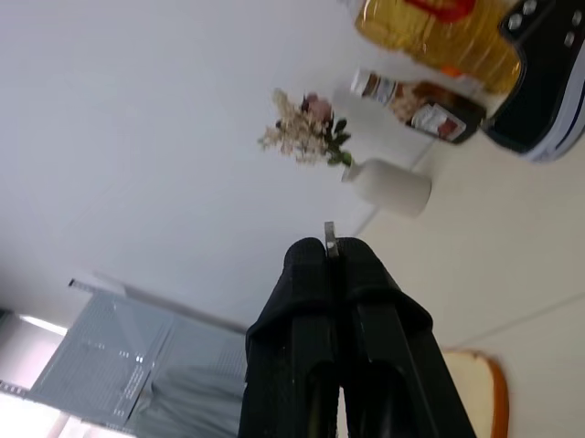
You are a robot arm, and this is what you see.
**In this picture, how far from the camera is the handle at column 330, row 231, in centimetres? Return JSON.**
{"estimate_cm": 9.5}

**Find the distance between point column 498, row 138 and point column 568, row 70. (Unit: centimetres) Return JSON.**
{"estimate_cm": 8.1}

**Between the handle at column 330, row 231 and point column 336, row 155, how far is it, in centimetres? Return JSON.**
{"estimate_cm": 52.7}

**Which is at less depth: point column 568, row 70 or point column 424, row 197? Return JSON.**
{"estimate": "point column 568, row 70"}

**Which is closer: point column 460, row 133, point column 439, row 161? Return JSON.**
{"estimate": "point column 460, row 133"}

